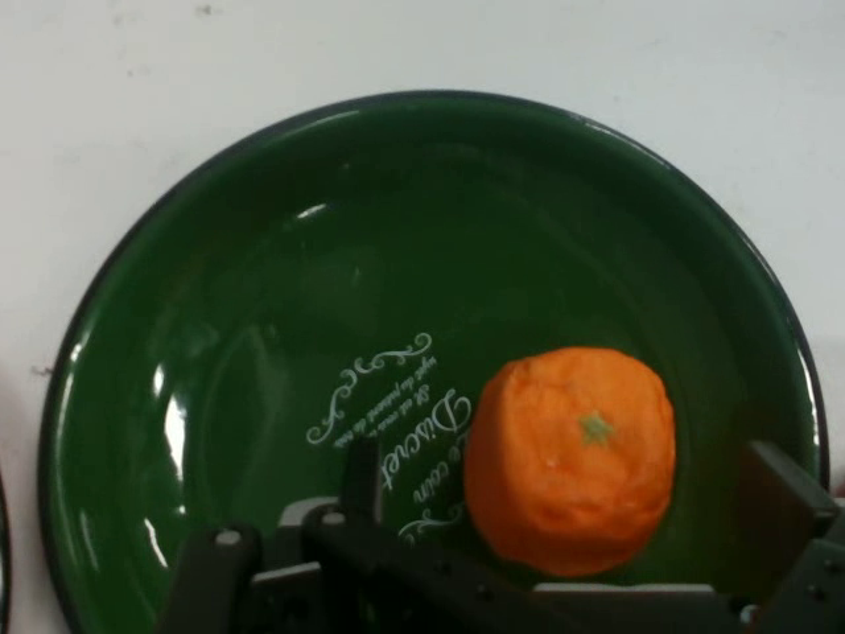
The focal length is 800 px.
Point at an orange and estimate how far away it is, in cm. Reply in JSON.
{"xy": [571, 457], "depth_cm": 20.4}
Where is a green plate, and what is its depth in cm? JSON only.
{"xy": [264, 264], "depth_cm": 27.4}
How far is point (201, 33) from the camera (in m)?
0.327
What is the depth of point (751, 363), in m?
0.245
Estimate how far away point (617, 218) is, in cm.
27.0
